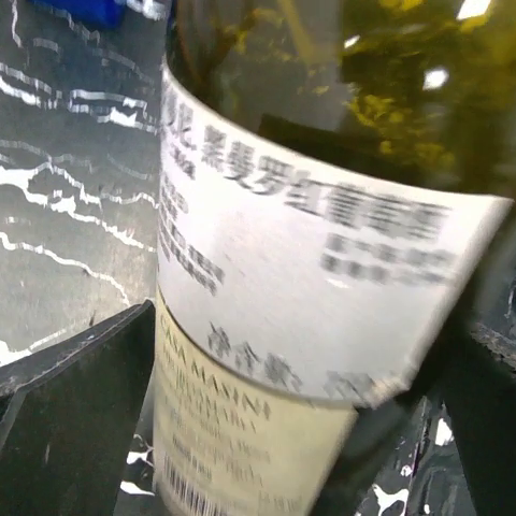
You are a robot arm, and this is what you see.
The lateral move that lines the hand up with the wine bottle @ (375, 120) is one centimetre to the right.
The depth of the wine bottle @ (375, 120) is five centimetres.
